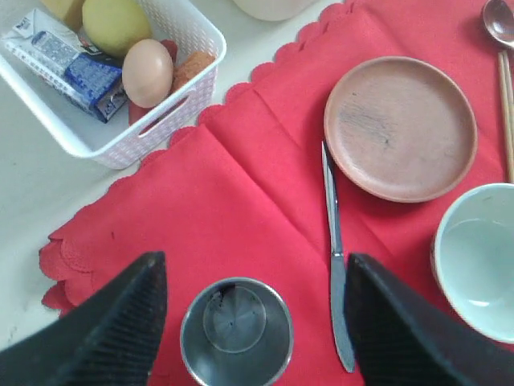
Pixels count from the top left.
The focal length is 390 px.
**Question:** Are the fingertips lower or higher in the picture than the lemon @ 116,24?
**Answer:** In the picture, the fingertips appear lower than the lemon @ 116,24.

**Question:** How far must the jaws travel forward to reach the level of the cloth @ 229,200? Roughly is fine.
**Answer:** Around 0.23 meters forward.

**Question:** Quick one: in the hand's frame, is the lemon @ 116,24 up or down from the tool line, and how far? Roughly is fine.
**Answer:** 0.07 meters up in the wrist view.

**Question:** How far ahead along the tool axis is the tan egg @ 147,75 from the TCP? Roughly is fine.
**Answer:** 0.23 meters or so.

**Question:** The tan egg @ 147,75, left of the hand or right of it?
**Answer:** Left, no doubt.

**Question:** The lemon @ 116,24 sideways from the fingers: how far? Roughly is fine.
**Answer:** My estimate is 0.12 meters left.

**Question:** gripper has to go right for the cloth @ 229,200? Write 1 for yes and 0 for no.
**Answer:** 0

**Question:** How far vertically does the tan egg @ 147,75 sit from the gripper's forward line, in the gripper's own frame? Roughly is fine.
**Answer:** It's 0.03 meters up.

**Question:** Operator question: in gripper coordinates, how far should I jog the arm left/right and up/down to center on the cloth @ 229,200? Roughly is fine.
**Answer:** Move 0.03 meters left and 0.08 meters down.

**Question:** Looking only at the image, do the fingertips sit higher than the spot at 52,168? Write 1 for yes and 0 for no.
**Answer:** 0.

